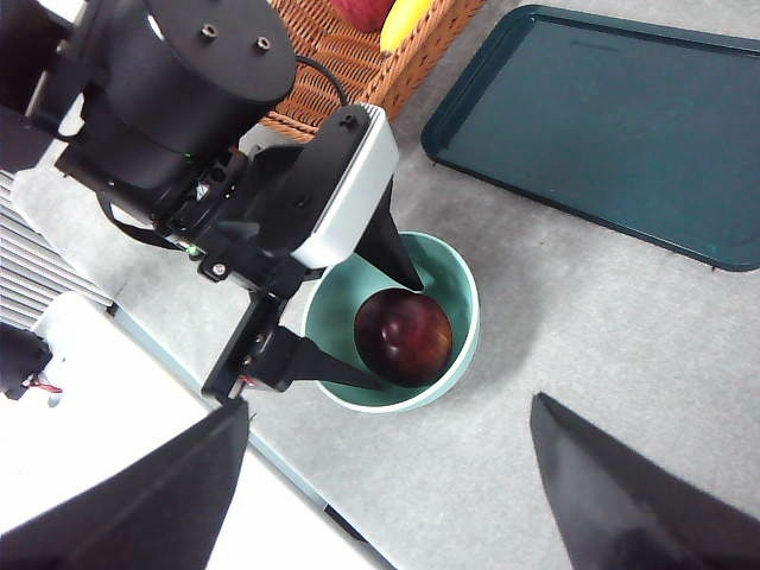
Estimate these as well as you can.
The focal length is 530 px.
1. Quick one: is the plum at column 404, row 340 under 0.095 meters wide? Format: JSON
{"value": true}
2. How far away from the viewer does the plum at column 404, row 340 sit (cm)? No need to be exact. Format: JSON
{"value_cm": 31}
